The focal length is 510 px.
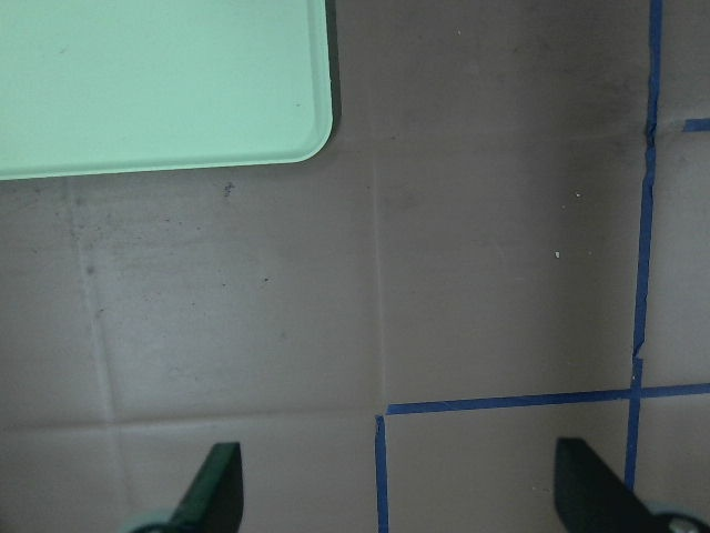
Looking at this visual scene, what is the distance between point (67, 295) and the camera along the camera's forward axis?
445 millimetres

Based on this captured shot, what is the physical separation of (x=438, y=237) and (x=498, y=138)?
0.313 ft

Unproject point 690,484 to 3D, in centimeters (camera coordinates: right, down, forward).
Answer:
(32.4, 21.8, 50.1)

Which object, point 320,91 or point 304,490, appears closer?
point 320,91

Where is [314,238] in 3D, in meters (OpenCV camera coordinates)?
(-0.041, -0.021, 0.440)

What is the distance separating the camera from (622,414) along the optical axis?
483mm

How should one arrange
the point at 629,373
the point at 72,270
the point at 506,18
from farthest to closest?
the point at 629,373, the point at 72,270, the point at 506,18

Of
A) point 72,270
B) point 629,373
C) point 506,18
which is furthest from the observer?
point 629,373

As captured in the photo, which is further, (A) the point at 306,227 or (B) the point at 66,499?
(B) the point at 66,499

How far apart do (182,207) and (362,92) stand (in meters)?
0.177

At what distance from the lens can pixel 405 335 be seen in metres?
0.460

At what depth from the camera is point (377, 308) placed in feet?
1.490

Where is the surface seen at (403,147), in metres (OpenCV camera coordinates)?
(0.034, -0.096, 0.426)

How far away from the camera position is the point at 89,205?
429 millimetres

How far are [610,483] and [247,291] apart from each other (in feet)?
1.200

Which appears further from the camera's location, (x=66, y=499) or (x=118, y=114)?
(x=66, y=499)

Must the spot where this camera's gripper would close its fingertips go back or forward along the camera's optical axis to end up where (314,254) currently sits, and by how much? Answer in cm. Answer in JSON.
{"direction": "forward", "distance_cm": 28.3}

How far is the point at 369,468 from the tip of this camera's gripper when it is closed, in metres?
0.354

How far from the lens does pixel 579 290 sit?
0.456m

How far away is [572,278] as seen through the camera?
0.453m

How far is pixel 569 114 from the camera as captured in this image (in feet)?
1.392

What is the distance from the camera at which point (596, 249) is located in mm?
449

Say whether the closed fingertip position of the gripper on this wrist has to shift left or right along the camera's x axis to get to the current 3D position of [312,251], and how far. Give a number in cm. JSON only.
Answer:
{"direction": "left", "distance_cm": 5.4}

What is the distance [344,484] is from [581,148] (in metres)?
0.373

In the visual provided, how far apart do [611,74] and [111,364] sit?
0.496m

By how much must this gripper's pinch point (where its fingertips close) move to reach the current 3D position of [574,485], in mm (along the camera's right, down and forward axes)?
(44, -2, -27)

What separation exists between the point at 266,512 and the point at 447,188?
0.350 m
